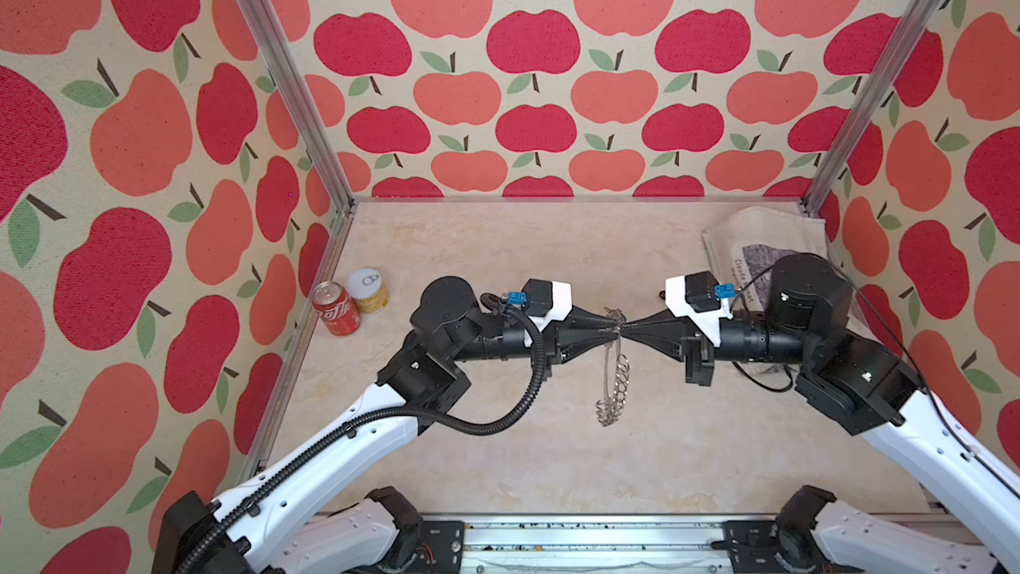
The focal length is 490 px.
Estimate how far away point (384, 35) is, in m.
0.972
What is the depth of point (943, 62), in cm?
85.5
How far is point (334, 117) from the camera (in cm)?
110.1
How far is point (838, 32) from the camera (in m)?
0.960
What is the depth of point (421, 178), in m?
1.247
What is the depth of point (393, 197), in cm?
128.8
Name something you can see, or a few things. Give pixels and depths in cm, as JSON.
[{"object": "yellow can white lid", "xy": [366, 286], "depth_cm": 101.2}, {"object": "red soda can", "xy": [339, 312], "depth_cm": 93.1}]
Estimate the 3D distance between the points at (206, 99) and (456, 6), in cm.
45.5
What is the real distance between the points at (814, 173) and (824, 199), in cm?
8.2
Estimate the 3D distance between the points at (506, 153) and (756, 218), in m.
0.591
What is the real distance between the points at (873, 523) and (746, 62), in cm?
82.5
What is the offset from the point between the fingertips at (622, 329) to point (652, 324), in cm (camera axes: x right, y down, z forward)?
3.1, -0.9, -2.0
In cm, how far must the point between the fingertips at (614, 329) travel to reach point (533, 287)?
10.9
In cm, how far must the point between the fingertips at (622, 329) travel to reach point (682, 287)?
12.1
